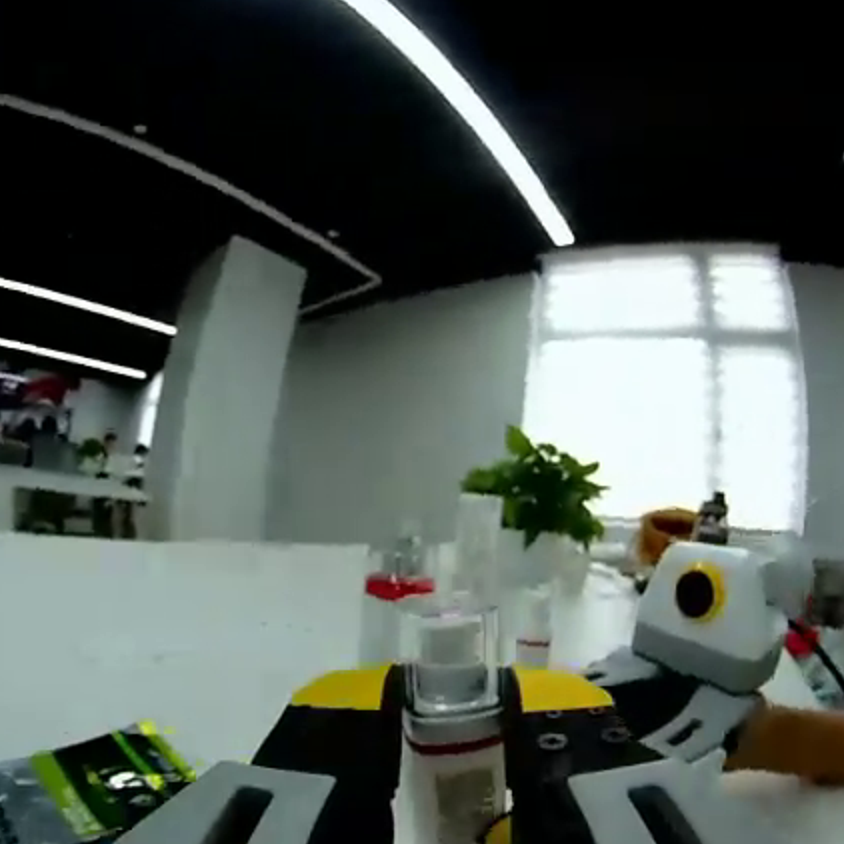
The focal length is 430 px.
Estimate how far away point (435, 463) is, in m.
2.867
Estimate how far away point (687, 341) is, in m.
2.100
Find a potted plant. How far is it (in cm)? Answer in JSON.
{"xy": [547, 487], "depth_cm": 96.0}
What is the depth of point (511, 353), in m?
2.678
